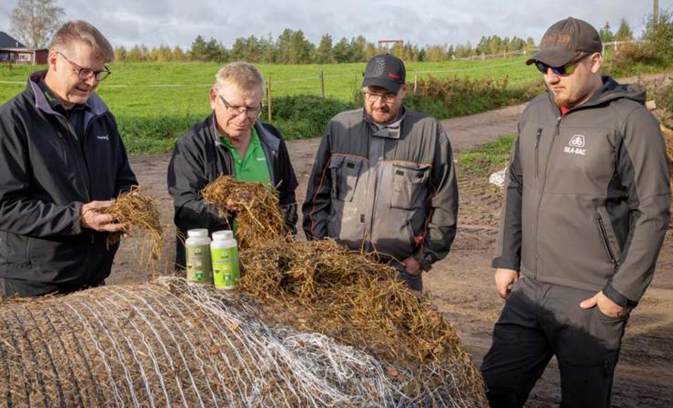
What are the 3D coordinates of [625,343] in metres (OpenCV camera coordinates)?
(2.67, 1.30, 6.17)

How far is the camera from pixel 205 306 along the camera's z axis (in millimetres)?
2694

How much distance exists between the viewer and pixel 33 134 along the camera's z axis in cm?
318

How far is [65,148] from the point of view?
10.9 ft

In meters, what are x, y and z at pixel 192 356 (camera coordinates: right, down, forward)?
(-0.54, 0.57, 2.47)

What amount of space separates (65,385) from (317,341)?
0.96 metres

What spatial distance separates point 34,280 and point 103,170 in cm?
68

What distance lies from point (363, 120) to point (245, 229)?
1.23m

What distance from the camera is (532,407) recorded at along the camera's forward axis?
4.93m

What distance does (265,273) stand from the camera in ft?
9.53

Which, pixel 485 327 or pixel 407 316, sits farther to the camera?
pixel 485 327

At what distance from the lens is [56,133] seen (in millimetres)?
3299

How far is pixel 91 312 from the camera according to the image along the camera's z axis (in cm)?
259

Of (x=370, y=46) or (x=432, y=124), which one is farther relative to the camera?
(x=370, y=46)

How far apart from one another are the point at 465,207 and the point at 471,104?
1410 cm

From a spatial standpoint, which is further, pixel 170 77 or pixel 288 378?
pixel 170 77

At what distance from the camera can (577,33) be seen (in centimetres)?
344

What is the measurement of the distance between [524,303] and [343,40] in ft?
210

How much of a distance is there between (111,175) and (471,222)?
7.82 meters

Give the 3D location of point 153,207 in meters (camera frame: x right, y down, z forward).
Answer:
(-0.84, 0.02, 3.02)

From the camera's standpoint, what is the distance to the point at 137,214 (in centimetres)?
292

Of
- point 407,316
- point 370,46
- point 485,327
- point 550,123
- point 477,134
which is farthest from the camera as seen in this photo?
point 370,46

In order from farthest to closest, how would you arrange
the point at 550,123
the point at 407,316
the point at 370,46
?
the point at 370,46 > the point at 550,123 > the point at 407,316
